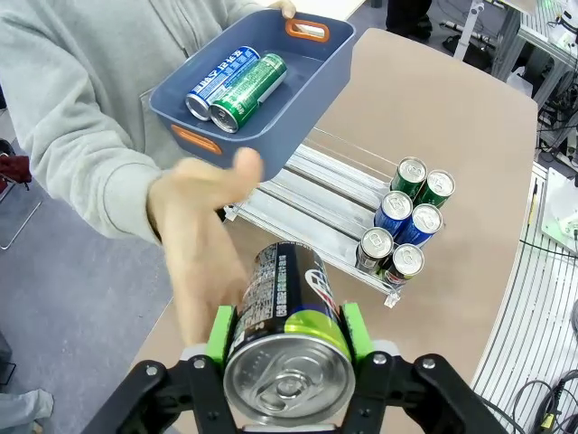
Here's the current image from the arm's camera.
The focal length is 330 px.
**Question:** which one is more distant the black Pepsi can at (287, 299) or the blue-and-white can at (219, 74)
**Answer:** the blue-and-white can

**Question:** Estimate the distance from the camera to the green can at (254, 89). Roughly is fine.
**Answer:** It's 44 centimeters away.

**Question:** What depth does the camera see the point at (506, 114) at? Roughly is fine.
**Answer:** Looks like 74 centimeters.

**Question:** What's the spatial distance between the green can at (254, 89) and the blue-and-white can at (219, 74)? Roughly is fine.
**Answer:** About 6 centimeters, straight-line.

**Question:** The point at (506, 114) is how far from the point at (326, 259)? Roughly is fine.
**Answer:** Close to 67 centimeters.

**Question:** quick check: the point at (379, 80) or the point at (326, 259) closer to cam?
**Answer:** The nearer one is the point at (326, 259).

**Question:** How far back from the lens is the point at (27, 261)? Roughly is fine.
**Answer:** The point at (27, 261) sits about 161 centimeters away.

